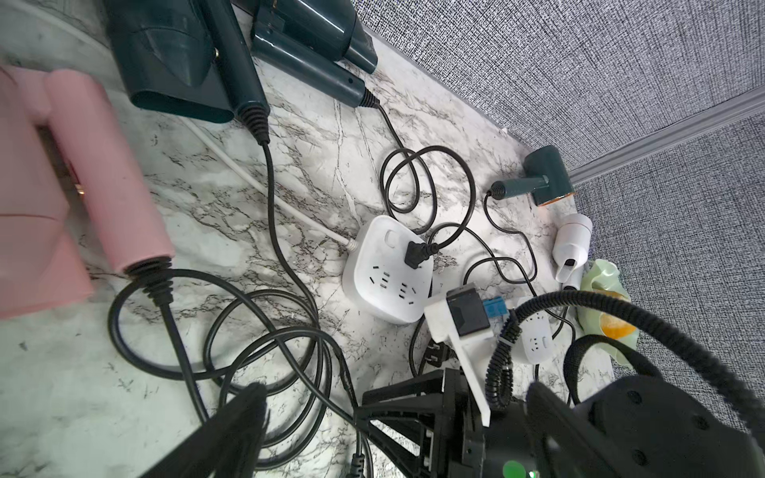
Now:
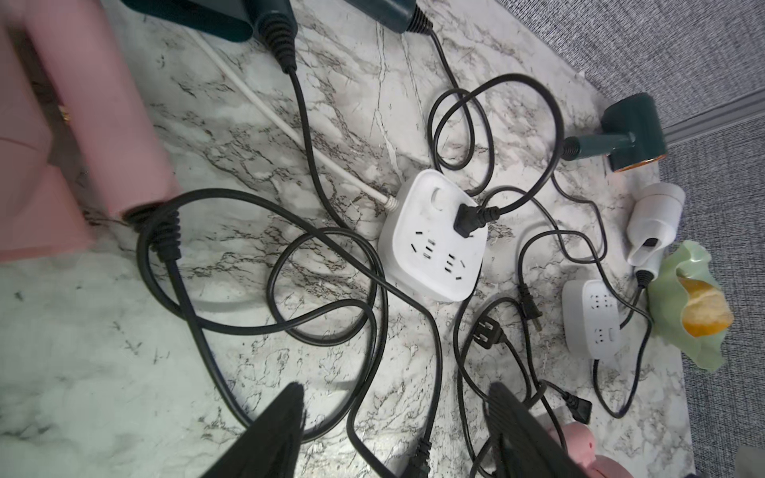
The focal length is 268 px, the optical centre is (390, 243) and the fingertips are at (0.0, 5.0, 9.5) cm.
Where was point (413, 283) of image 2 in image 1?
[373, 310]
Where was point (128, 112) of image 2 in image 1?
[133, 187]
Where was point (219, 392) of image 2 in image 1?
[204, 419]
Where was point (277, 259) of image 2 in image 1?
[254, 298]
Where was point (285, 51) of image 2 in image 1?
[260, 129]
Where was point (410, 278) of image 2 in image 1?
[370, 305]
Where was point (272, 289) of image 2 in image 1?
[250, 324]
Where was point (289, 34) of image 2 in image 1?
[264, 116]
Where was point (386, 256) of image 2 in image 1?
[349, 289]
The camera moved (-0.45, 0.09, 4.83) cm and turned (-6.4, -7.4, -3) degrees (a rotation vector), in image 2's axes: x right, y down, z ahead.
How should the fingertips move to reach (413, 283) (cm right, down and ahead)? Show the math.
Match in image 1: (373, 310)
Lens distortion: small
Without the rotation = (373, 310) rotated by (6.4, 7.4, 3) degrees = (405, 279)
Disparity in x = 405 - 413 = -8 px, too small to triangulate
Depth ~ 22.3 cm
Right of the camera ~ 1.9 cm
Down from the camera ~ 3.1 cm
Offset = (right, down, depth) - fingertips = (1.9, 3.1, 22.3) - (0.0, 5.0, 9.5) = (1.9, -1.9, 12.8) cm
Would the fingertips close on that exact spot? no
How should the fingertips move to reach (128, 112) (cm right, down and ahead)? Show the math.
Match in image 1: (133, 187)
Lens distortion: small
Without the rotation = (133, 187) rotated by (6.4, 7.4, 3) degrees = (190, 151)
Disparity in x = 190 - 128 = 62 px
Pixels from centre = 190 - 390 = -200 px
Depth = (focal length * move right - pixels from centre * move ahead) / disparity = (268 * (-0.45) - (-200) * 4.83) / 62 = (-120.6 - (-966)) / 62 = 845.4 / 62 = 13.6 cm
Right of the camera ~ -13.4 cm
Down from the camera ~ -6.3 cm
Offset = (right, down, depth) - fingertips = (-13.4, -6.3, 13.6) - (0.0, 5.0, 9.5) = (-13.4, -11.3, 4.1) cm
Would the fingertips close on that exact spot? no
